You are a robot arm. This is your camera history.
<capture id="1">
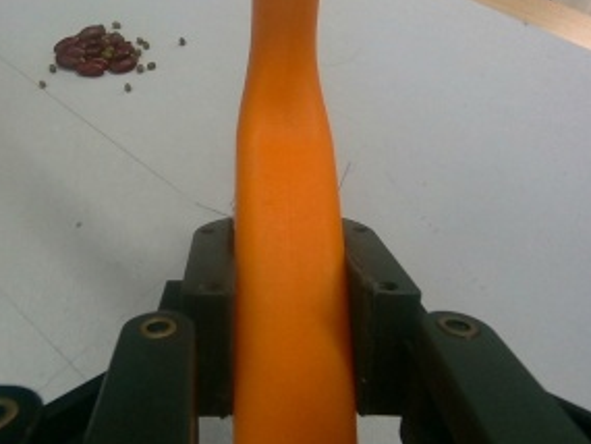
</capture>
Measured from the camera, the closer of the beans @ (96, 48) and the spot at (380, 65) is the beans @ (96, 48).
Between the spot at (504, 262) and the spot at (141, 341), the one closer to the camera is the spot at (141, 341).
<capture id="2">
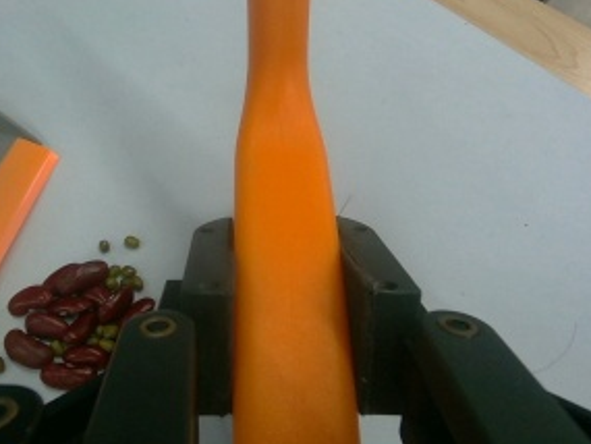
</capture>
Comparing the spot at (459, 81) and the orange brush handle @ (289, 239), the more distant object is the spot at (459, 81).
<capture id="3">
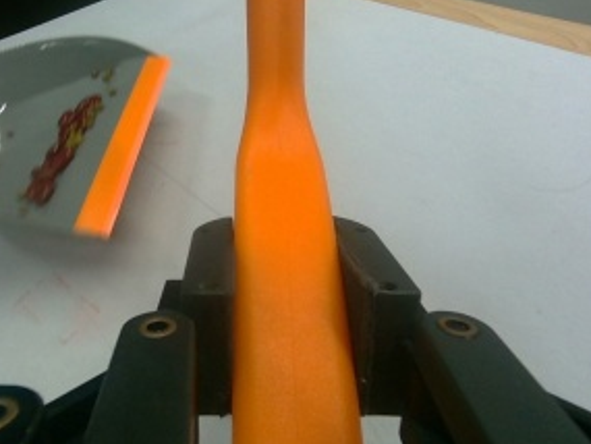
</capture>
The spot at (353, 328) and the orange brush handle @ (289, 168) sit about 42 mm from each other.
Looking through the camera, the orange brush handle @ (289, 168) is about 108 mm away.
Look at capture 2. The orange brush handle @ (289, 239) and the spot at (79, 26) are 184 mm apart.
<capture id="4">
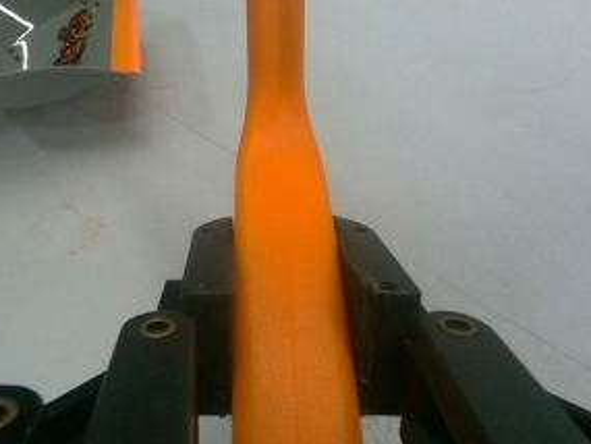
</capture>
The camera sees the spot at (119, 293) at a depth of 210 mm.
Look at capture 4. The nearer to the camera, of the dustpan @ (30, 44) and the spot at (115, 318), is the spot at (115, 318).
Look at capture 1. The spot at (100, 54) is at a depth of 268 mm.
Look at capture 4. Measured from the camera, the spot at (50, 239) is 240 mm away.
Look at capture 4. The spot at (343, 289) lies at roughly 90 mm from the camera.
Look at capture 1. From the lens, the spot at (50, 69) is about 258 mm away.
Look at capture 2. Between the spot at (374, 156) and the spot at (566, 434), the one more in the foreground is the spot at (566, 434).
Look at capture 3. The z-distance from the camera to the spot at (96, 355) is 200 mm.
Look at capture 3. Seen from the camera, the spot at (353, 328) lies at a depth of 84 mm.
